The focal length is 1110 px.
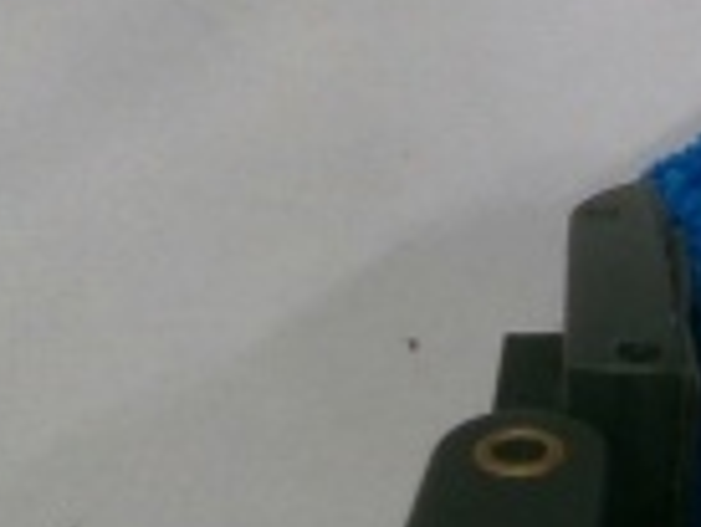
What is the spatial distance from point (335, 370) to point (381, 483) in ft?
0.040

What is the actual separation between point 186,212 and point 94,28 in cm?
2.6

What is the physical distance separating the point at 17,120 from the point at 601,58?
0.064 meters

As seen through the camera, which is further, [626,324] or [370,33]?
[370,33]

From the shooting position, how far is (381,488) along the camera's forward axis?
109 mm

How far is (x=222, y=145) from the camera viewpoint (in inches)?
4.91

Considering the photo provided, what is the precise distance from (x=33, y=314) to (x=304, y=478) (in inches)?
1.26

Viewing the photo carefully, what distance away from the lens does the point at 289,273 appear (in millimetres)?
119

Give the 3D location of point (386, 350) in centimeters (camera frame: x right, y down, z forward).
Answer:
(0.4, 0.9, 11.4)

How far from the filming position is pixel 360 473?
4.33 inches

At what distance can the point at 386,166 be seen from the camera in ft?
0.400

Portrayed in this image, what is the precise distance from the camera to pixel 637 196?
93mm

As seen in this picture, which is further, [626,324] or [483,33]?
[483,33]

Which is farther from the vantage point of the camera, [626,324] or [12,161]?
[12,161]

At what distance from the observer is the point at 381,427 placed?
0.366 ft

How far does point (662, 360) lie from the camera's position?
72mm

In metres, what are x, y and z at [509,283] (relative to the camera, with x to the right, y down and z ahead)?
(0.017, 0.002, 0.116)

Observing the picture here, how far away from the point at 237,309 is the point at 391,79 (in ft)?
0.101

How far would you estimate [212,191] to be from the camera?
0.123m

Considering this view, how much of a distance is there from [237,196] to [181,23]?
23 millimetres

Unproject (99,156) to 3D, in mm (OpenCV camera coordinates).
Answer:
(-26, -12, 125)
